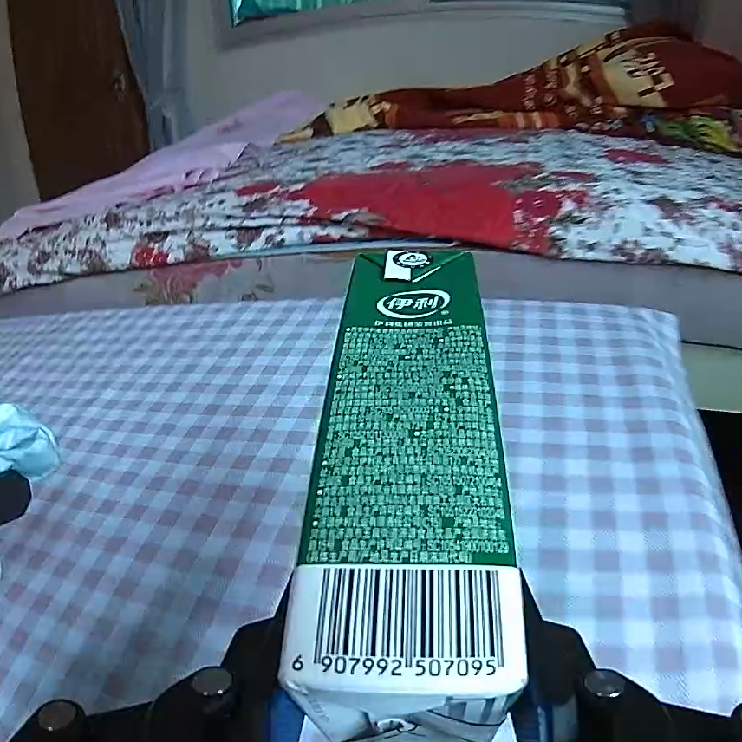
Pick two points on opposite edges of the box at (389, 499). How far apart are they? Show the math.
Real span ≈ 3.5 cm
Edges: (307, 499), (508, 499)
Apparent span = 508 − 307 = 201 px
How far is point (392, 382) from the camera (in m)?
0.11
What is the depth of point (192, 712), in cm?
6.9
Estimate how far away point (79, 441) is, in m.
0.39
